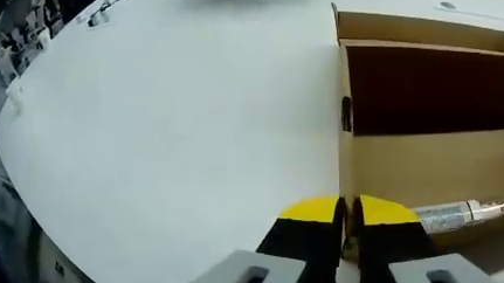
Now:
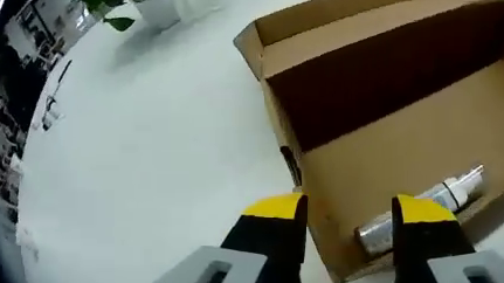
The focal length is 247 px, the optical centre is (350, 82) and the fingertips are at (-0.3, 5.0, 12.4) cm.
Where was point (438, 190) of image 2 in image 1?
[460, 206]
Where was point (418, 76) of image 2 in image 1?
[467, 108]
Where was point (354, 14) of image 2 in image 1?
[426, 43]
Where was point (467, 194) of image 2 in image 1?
[484, 218]
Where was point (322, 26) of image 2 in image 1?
[394, 42]
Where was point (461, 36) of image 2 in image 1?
out of view
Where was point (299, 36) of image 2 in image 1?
[374, 40]
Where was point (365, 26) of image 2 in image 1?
[438, 46]
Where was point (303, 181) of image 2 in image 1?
[352, 141]
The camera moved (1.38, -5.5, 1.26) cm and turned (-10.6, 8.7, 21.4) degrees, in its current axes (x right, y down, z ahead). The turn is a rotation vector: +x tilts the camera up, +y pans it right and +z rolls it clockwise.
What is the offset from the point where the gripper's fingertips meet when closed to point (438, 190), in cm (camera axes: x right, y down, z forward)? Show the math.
In image 1: (460, 206)
Lens distortion: noticeable, but triangulation still works here
With the camera's turn undone = (460, 206) rotated by (10.6, -8.7, -21.4) degrees = (438, 113)
Parallax in y = 113 - 190 = -77 px
Pixels from centre = 113 - 82 = 31 px
Depth = (focal length × move down - pixels from centre × move ahead) / parallax = (247 × (-5.5) - 31 × 1.26) / (-77) = (-1358.5 - 39.06) / (-77) = -1397.56 / (-77) = 18.2 cm
Right of the camera ≈ 7.3 cm
Down from the camera ≈ 8.9 cm
Offset = (right, down, depth) - fingertips = (7.3, 8.9, 18.2) - (-0.3, 5.0, 12.4) = (7.6, 3.9, 5.8) cm
Would the fingertips close on that exact spot? no
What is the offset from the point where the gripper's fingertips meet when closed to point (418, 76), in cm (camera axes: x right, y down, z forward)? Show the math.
In image 1: (467, 108)
Lens distortion: noticeable, but triangulation still works here
With the camera's turn undone = (467, 108) rotated by (10.6, -8.7, -21.4) degrees = (419, 27)
Parallax in y = 27 - 76 = -49 px
Pixels from centre = 27 - 82 = -55 px
Depth = (focal length × move down - pixels from centre × move ahead) / parallax = (247 × (-5.5) - (-55) × 1.26) / (-49) = (-1358.5 - (-69.3)) / (-49) = -1289.2 / (-49) = 26.3 cm
Right of the camera ≈ 7.4 cm
Down from the camera ≈ -0.7 cm
Offset = (right, down, depth) - fingertips = (7.4, -0.7, 26.3) - (-0.3, 5.0, 12.4) = (7.7, -5.7, 13.9) cm
Would the fingertips close on that exact spot? no
